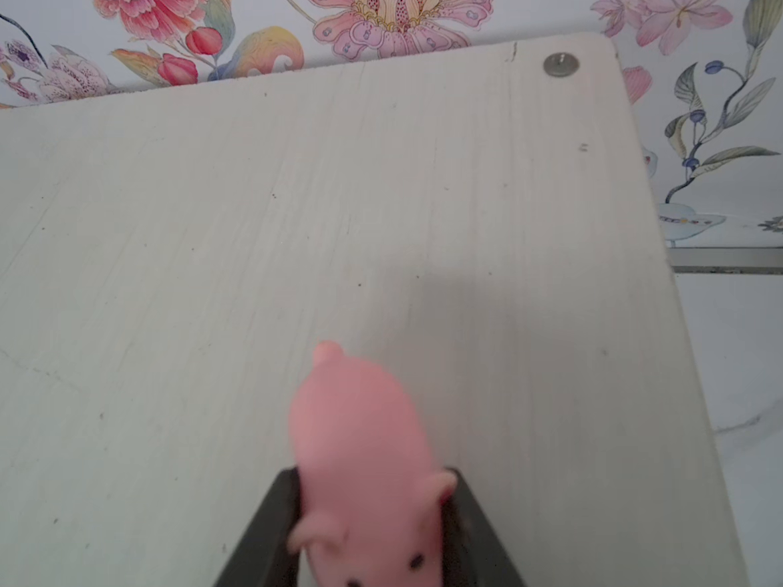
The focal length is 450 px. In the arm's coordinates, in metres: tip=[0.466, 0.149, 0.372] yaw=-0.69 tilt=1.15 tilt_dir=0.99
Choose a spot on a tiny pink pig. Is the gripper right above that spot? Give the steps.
Tiny pink pig: pixel (363, 449)
Where the gripper would land: (369, 498)
Gap right in the image ≈ 0.002 m
Gap up in the image ≈ 0.005 m
Image right, in the arm's axes = (cos(yaw), sin(yaw)) = (cos(-0.69), sin(-0.69)) = (0.771, -0.637)
Image up, in the arm's axes = (-sin(yaw), cos(yaw)) = (0.637, 0.771)
Move = gap right × image right + gap up × image up = 0.002 × (0.771, -0.637) + 0.005 × (0.637, 0.771) = (0.005, 0.003) m
Target = tip + move = (0.466, 0.149) + (0.005, 0.003) = (0.471, 0.152) m
Distance to move = √(0.005² + 0.003²) = 0.006 m
Lined up (within 0.02 m)? 0.006 < 0.02, so yes
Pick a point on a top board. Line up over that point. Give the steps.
Top board: pixel (157, 310)
Where the gripper would land: (369, 498)
Gap right in the image ≈ -0.077 m
Gap up in the image ≈ 0.058 m
Image right, in the arm's axes = (cos(yaw), sin(yaw)) = (cos(-0.69), sin(-0.69)) = (0.771, -0.637)
Image up, in the arm's axes = (-sin(yaw), cos(yaw)) = (0.637, 0.771)
Move = gap right × image right + gap up × image up = -0.077 × (0.771, -0.637) + 0.058 × (0.637, 0.771) = (-0.022, 0.094) m
Target = tip + move = (0.466, 0.149) + (-0.022, 0.094) = (0.444, 0.243) m
Distance to move = √((-0.022)² + 0.094²) = 0.097 m
Lined up before moving (within 0.02 m)? 0.097 ≥ 0.02, so no
